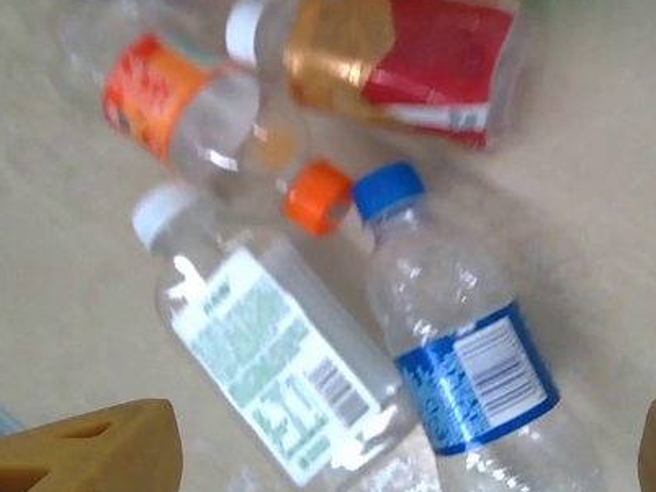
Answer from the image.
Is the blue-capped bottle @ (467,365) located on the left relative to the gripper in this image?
No.
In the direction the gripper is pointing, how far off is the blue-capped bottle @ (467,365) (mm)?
115 mm ahead.
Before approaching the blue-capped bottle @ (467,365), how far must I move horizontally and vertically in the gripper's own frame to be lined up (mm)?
It's 21 mm right and 89 mm down.
